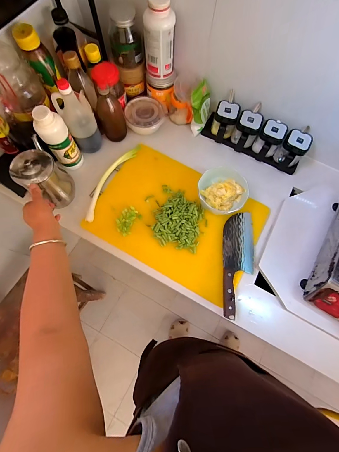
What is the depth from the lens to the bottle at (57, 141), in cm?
61.8
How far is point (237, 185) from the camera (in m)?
0.615
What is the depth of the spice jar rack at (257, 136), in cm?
70.8
